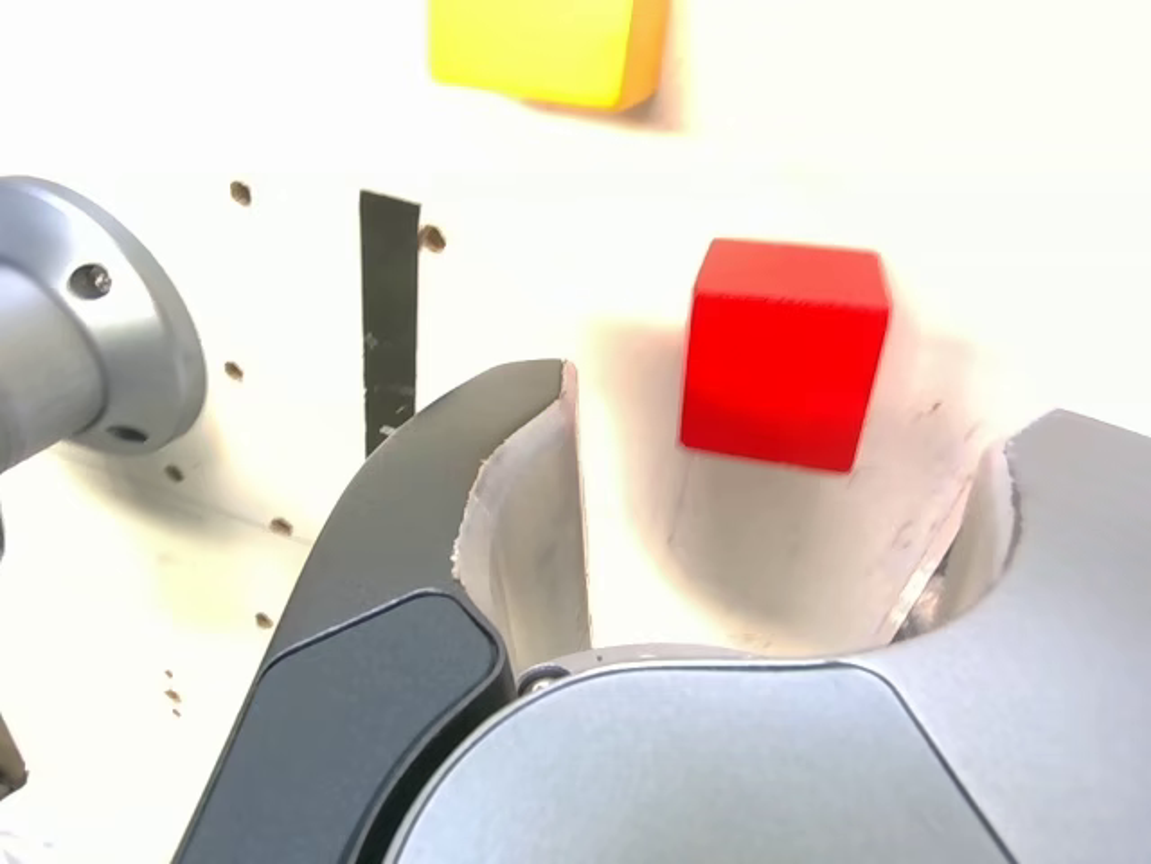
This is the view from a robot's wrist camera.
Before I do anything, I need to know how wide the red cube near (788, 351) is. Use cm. 3.9 centimeters.
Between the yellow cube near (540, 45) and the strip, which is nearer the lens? The yellow cube.
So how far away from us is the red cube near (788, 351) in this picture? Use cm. 14.8 centimeters.
